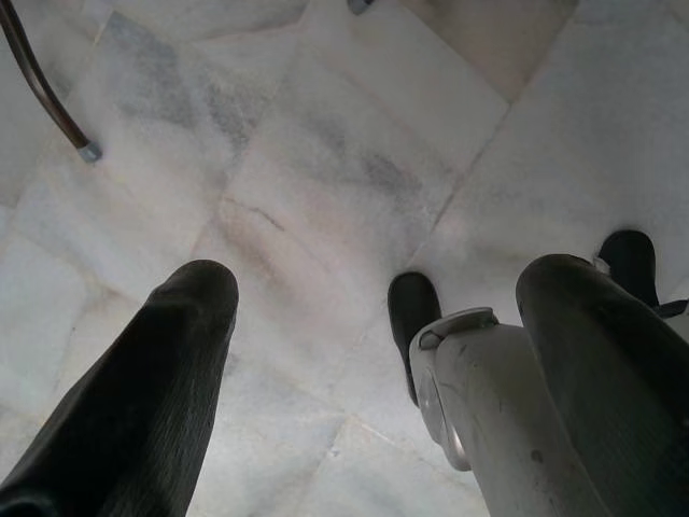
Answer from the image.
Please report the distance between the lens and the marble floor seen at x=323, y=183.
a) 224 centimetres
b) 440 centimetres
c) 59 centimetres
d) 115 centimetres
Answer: c
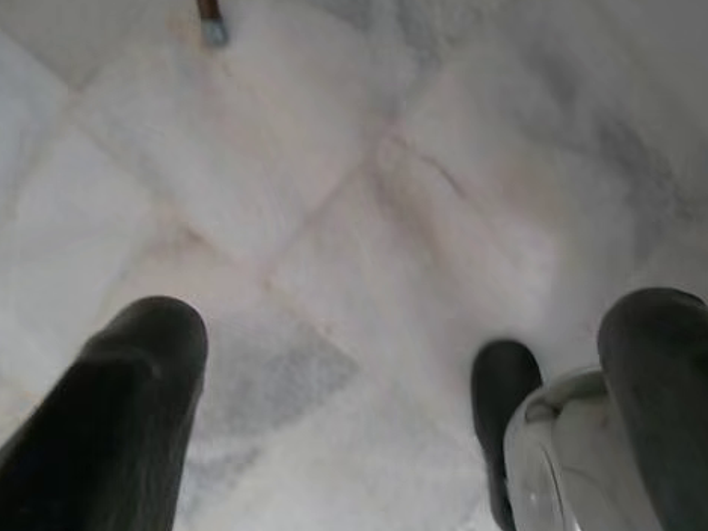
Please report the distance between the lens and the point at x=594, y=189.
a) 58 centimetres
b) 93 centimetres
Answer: a
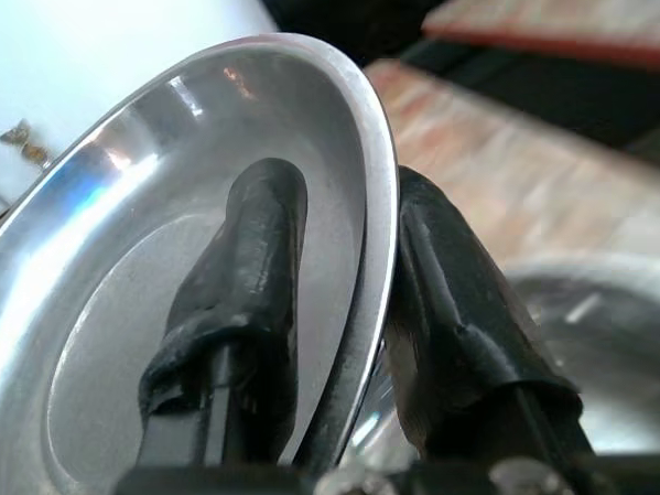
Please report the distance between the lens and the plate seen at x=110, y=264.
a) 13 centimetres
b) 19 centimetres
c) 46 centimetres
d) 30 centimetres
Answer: b
